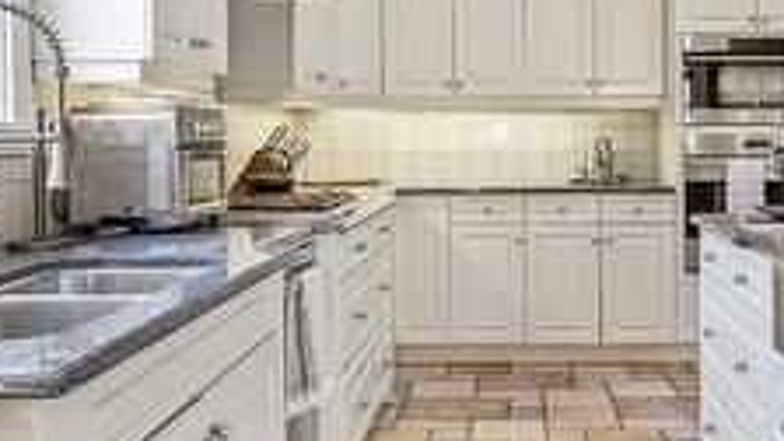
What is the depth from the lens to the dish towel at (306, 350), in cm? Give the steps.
Edges: (303, 266), (304, 414)
Real span parallel to the image plane ≈ 38.1 cm
Span in pixels = √((304 − 303)² + (414 − 266)²) = 148 px
Focal length ≈ 1070 px
Depth = focal length × real span / span in pixels = 1070 × 38.1 / 148 = 275.5 cm
